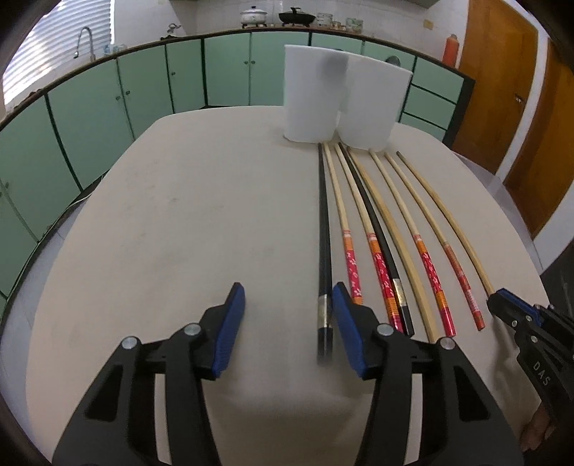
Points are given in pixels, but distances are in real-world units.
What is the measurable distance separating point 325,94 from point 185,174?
171mm

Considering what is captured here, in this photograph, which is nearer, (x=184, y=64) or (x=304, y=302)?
(x=304, y=302)

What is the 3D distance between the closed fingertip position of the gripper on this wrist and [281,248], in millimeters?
31

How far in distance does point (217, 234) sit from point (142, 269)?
0.061 metres

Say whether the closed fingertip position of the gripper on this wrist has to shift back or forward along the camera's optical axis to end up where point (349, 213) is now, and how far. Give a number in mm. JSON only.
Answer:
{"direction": "forward", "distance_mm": 45}

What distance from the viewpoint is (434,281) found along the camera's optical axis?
132mm

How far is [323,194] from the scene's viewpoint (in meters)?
0.185

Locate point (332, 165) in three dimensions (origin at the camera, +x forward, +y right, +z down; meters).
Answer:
(0.218, 0.046, -0.072)

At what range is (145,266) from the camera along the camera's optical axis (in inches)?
5.11

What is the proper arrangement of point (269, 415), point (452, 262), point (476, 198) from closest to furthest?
point (269, 415)
point (452, 262)
point (476, 198)

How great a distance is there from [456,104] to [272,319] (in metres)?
1.755

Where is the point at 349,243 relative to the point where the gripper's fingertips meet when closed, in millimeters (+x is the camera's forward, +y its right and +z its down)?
(19, 43, -29)

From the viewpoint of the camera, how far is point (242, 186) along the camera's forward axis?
0.190 meters

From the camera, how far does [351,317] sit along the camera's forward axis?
0.085 meters

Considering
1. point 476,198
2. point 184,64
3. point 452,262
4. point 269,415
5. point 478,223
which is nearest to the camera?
point 269,415

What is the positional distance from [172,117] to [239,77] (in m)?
1.558

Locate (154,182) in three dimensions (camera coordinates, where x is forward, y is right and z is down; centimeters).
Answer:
(19.2, -13.8, -5.4)

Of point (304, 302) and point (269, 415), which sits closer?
point (269, 415)

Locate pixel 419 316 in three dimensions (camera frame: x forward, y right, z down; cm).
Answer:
(11.8, 8.5, 5.3)

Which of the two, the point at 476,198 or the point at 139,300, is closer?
the point at 139,300

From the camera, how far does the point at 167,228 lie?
0.503ft

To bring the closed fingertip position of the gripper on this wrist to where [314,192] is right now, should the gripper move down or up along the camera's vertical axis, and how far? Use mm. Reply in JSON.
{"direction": "up", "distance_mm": 72}

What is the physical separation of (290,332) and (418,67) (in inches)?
65.36

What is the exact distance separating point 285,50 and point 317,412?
0.960 ft

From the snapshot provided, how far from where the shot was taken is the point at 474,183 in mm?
246

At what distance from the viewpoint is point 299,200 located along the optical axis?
0.182 m

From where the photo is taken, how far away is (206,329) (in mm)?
75
